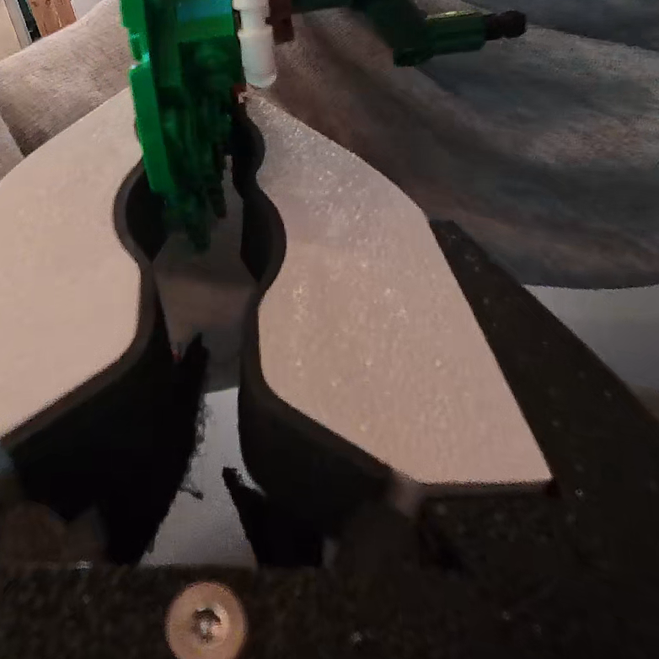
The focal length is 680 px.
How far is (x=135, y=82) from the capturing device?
8.1cm

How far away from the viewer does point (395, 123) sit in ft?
0.61

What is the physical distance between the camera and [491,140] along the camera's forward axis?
0.609 feet

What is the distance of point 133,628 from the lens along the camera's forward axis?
0.178ft

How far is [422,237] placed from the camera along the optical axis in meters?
0.10

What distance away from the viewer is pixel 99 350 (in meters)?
0.07
